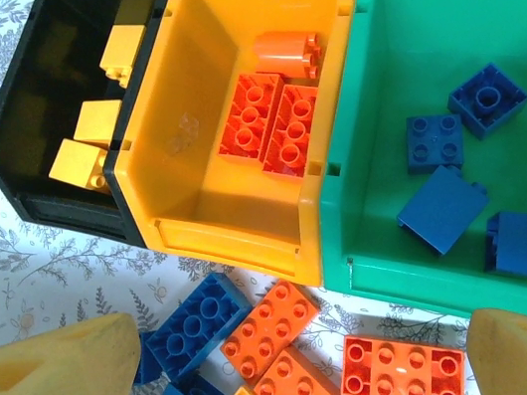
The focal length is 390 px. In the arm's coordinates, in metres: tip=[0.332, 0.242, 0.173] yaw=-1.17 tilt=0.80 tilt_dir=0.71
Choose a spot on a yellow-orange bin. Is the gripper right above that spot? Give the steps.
Yellow-orange bin: at (201, 204)
Going straight down, the gripper lands at: (377, 315)
Offset right in the picture ≈ -0.120 m
Offset up in the picture ≈ 0.078 m
Picture right, in the arm's axes = (cos(yaw), sin(yaw)) = (cos(-1.17), sin(-1.17)) = (0.390, -0.921)
Picture up, in the arm's axes = (-sin(yaw), cos(yaw)) = (0.921, 0.390)
Move = offset right × picture right + offset up × picture up = -0.120 × (0.390, -0.921) + 0.078 × (0.921, 0.390) = (0.025, 0.141) m
New position = tip + move = (0.332, 0.242) + (0.025, 0.141) = (0.357, 0.383) m
Length of the move = √(0.025² + 0.141²) = 0.143 m
Lined up (within 0.02 m)? 0.143 ≥ 0.02, so no
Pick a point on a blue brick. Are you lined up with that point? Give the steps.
Blue brick: at (488, 99)
Going straight down, the gripper lands at: (377, 315)
Offset right in the picture ≈ 0.077 m
Offset up in the picture ≈ 0.121 m
Picture right, in the arm's axes = (cos(yaw), sin(yaw)) = (cos(-1.17), sin(-1.17)) = (0.390, -0.921)
Picture up, in the arm's axes = (-sin(yaw), cos(yaw)) = (0.921, 0.390)
Move = offset right × picture right + offset up × picture up = 0.077 × (0.390, -0.921) + 0.121 × (0.921, 0.390) = (0.141, -0.024) m
New position = tip + move = (0.332, 0.242) + (0.141, -0.024) = (0.473, 0.218) m
Length of the move = √(0.141² + (-0.024)²) = 0.143 m
Lined up (within 0.02 m)? 0.143 ≥ 0.02, so no
